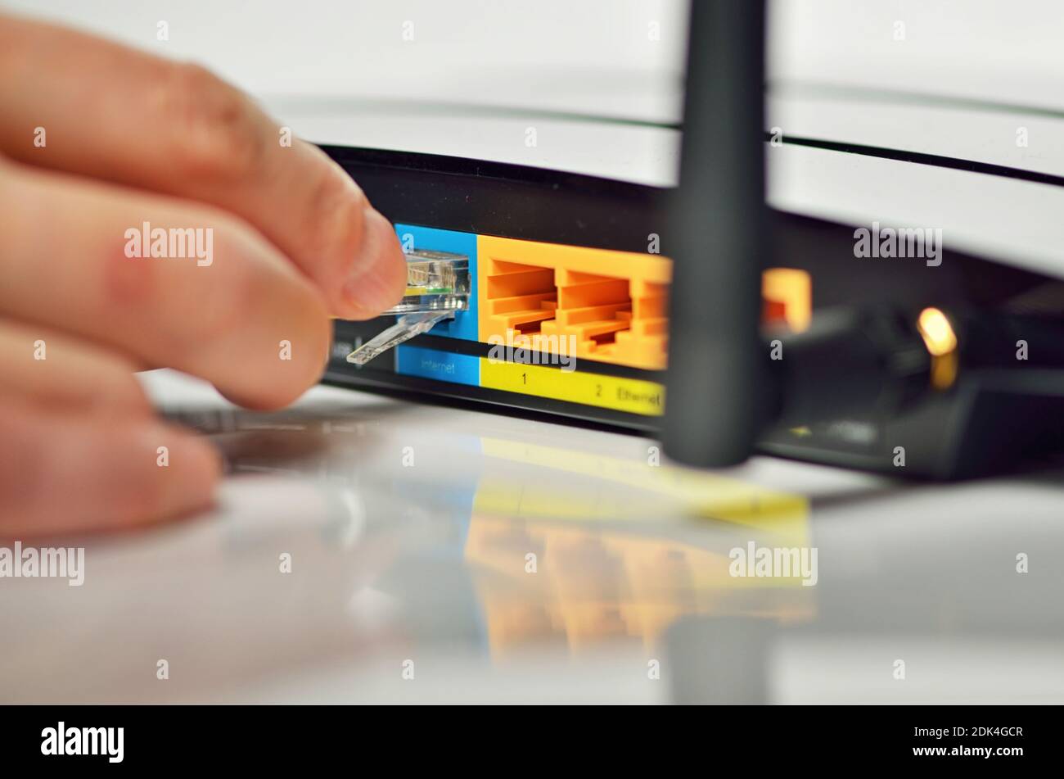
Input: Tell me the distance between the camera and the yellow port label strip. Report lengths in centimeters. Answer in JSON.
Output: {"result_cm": 27.8}
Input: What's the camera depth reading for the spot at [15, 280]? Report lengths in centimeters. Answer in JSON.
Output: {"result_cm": 22.4}
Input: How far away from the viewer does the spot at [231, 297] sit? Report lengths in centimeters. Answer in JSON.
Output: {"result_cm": 23.2}
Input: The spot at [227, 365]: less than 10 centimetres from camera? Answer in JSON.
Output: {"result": false}
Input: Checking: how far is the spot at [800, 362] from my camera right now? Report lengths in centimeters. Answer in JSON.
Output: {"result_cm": 21.6}
